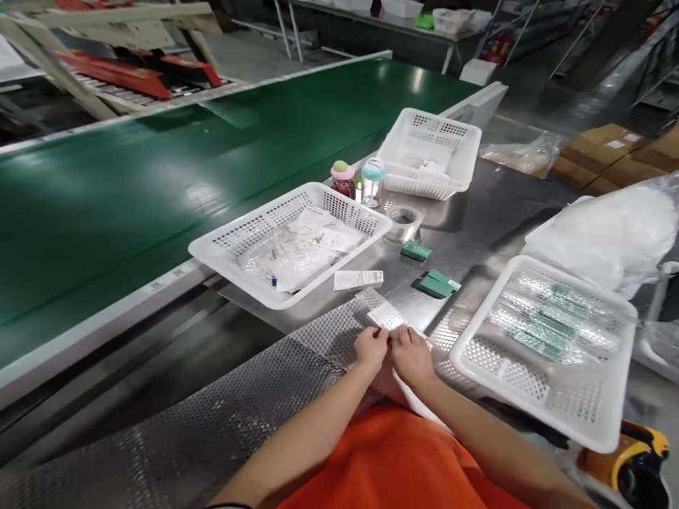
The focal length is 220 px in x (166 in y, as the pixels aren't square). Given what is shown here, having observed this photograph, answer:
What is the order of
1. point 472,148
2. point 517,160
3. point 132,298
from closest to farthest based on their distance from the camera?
point 132,298 < point 472,148 < point 517,160

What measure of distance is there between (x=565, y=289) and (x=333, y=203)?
0.694m

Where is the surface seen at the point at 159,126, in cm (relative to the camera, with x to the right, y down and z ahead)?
(-61.7, -60.1, 96.1)

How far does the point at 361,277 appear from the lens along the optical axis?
624mm

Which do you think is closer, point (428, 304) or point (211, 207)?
point (428, 304)

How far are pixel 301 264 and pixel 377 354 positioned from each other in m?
0.354

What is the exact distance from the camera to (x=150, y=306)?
2.026 feet

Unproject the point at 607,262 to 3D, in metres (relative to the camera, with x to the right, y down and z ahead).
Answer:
(0.681, 0.025, 0.441)

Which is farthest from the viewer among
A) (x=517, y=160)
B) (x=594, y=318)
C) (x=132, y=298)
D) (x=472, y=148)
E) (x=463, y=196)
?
(x=517, y=160)

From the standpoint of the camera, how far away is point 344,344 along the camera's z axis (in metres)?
0.534

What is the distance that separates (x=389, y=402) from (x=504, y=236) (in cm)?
73.2

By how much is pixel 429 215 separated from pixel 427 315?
0.544m

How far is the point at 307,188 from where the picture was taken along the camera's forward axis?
0.691 m

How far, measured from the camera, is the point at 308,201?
72.6 cm

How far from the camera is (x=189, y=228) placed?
75.2 centimetres

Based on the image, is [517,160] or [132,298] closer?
[132,298]

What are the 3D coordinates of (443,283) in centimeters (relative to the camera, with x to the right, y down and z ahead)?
(28.0, 10.5, 55.6)

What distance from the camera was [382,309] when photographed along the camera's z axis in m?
0.509

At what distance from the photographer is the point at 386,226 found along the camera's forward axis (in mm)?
586

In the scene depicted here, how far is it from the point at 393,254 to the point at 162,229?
66.2 cm

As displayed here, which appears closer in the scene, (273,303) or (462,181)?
(273,303)

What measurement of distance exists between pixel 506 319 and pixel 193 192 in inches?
38.91

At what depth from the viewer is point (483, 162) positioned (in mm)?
865
